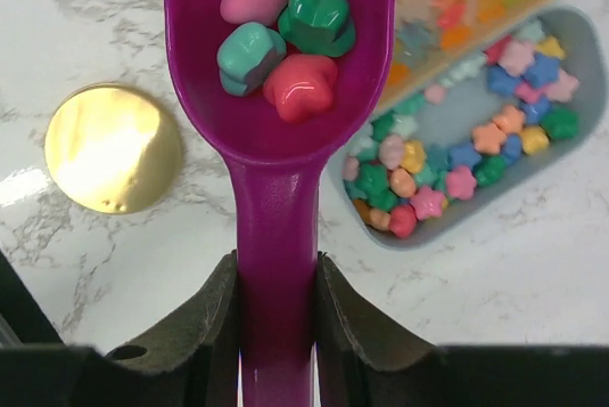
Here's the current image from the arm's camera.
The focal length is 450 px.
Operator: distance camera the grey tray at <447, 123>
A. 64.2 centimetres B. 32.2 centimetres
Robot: B.
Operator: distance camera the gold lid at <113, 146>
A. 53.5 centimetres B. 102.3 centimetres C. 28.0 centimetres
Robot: C.
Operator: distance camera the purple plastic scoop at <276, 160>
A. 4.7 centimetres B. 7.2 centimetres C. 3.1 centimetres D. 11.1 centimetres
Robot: D.
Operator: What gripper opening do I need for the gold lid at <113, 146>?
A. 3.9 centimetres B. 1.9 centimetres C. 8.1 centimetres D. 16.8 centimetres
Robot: C.
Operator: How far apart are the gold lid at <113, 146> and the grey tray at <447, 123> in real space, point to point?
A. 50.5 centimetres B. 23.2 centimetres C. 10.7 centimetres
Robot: B.
